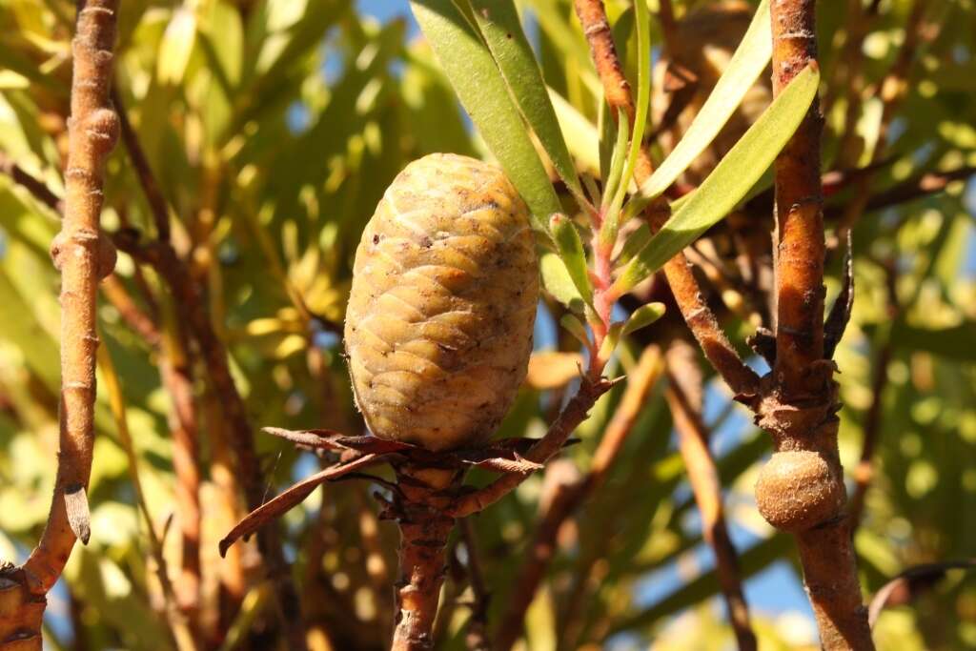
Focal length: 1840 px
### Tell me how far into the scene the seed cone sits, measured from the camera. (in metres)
~0.253 metres

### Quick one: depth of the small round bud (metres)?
~0.267 metres

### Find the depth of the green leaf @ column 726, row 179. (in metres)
~0.261 metres

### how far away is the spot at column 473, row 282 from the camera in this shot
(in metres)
~0.254 metres

